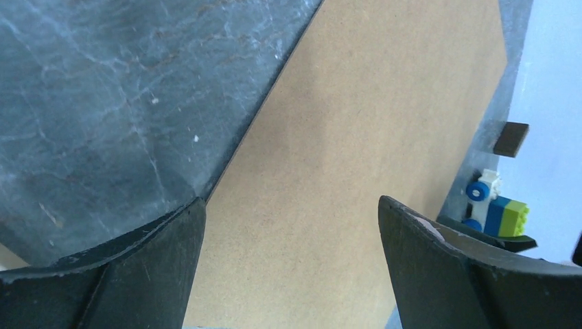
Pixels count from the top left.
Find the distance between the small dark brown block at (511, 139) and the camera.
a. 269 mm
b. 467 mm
b.
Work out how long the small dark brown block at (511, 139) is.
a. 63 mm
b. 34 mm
a.
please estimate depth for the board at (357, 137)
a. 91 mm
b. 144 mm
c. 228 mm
c.
